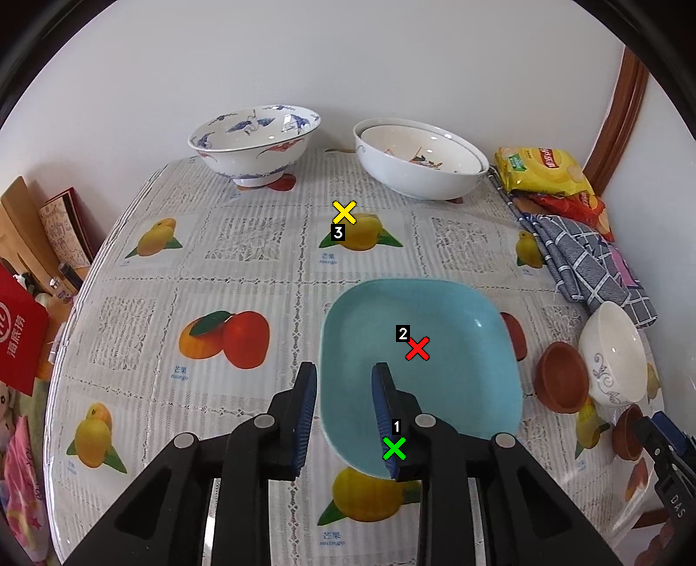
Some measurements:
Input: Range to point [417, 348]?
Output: 20.2 cm
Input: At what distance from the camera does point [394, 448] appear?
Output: 7.2 cm
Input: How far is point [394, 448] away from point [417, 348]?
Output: 13.7 cm
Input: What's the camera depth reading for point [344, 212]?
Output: 30.4 cm
